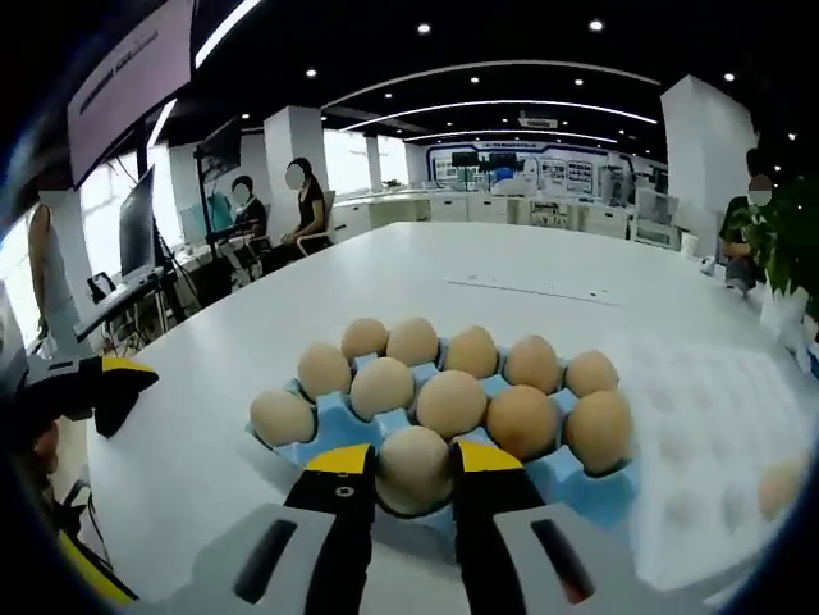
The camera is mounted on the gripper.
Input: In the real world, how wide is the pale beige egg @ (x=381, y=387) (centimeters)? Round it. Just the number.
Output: 4
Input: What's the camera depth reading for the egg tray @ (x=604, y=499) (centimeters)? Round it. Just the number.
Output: 9
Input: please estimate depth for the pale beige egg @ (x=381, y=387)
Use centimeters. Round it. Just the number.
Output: 16
